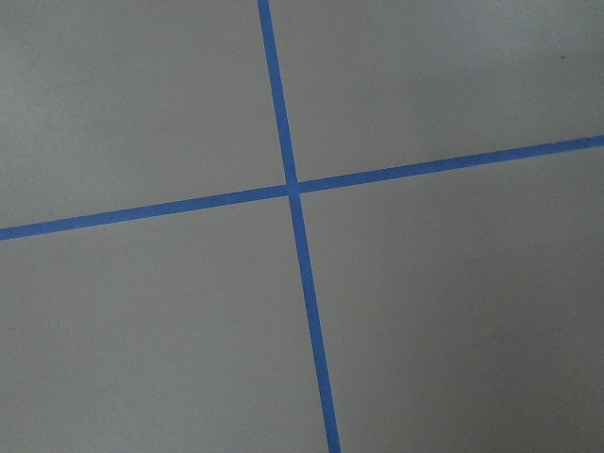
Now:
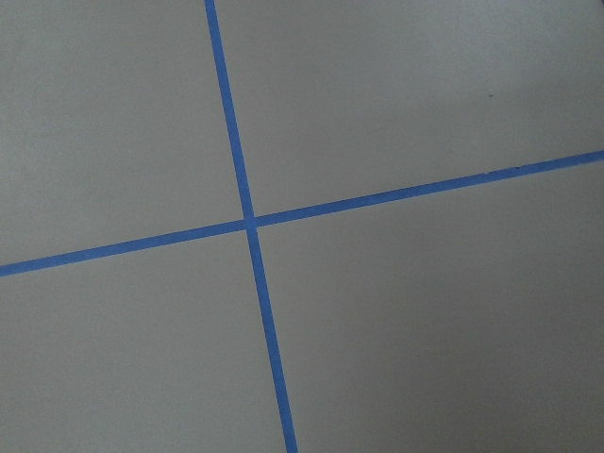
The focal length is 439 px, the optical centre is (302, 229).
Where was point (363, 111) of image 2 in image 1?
[421, 70]
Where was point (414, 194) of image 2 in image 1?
[473, 164]
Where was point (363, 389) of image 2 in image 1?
[410, 372]
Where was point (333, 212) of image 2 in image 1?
[384, 180]
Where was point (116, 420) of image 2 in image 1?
[144, 394]
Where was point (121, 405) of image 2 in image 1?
[149, 378]
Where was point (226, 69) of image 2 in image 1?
[270, 17]
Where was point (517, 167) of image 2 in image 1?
[588, 138]
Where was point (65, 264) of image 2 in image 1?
[92, 226]
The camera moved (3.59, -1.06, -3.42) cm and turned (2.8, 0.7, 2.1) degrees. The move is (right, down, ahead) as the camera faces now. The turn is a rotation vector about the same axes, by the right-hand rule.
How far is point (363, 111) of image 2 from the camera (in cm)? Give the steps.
Match in image 1: (421, 70)
Lens distortion: small
With the camera's turn undone = (421, 70) rotated by (-2.8, -0.7, -2.1) degrees = (408, 90)
Shift in x = 408 − 363 = 45 px
Pixels from centre = 408 − 302 = 106 px
Depth = (focal length × move right − pixels from centre × move ahead) / shift = (439 × 3.59 − 106 × (-3.42)) / 45 = (1576.01 − (-362.52)) / 45 = 1938.53 / 45 = 43.1 cm
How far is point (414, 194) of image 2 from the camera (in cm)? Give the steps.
Match in image 1: (473, 164)
Lens distortion: small
With the camera's turn undone = (473, 164) rotated by (-2.8, -0.7, -2.1) degrees = (464, 180)
Shift in x = 464 − 414 = 50 px
Pixels from centre = 464 − 302 = 162 px
Depth = (focal length × move right − pixels from centre × move ahead) / shift = (439 × 3.59 − 162 × (-3.42)) / 50 = (1576.01 − (-554.04)) / 50 = 2130.05 / 50 = 42.6 cm
